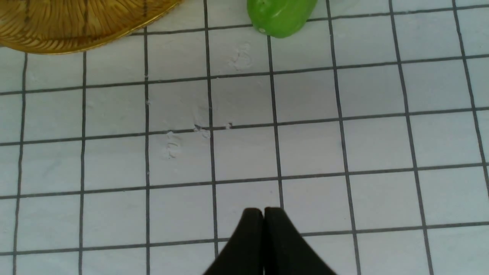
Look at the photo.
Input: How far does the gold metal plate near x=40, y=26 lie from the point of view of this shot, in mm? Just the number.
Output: 276
